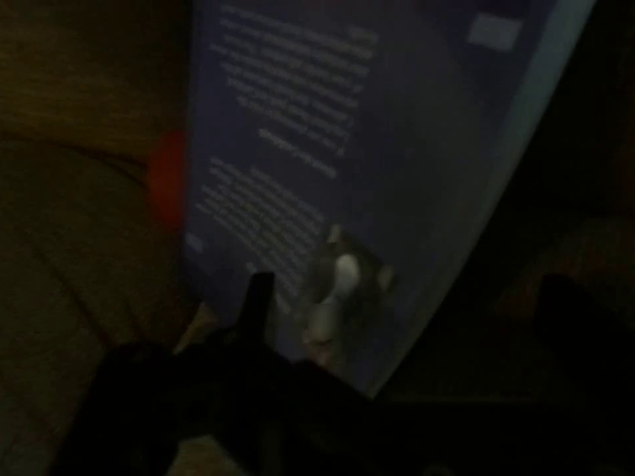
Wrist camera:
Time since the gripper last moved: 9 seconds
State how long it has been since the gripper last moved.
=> It has been 9 seconds since the gripper last moved.
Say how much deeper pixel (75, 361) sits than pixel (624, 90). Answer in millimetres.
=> Subtracting the depth of pixel (624, 90) from that of pixel (75, 361) gives 119 millimeters.
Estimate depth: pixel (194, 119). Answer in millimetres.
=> Pixel (194, 119) lies at roughly 239 millimeters from the camera.
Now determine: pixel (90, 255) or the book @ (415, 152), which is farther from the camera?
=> Of the pair pixel (90, 255) and the book @ (415, 152), the one farther out is pixel (90, 255).
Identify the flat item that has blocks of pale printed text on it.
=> It is a book, seen from its cover.
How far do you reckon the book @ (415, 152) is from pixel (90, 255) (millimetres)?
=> The direct distance between the book @ (415, 152) and pixel (90, 255) works out to 250 millimeters.
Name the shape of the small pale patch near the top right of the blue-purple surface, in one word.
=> Rectangular
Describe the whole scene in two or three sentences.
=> The photo is very dim, with a blue-purple book cover tilted across the middle, showing blocks of pale text and a small picture. A rounded red object peeks out from behind its left side, against a dark brownish background. Dark silhouetted shapes fill the bottom of the view.
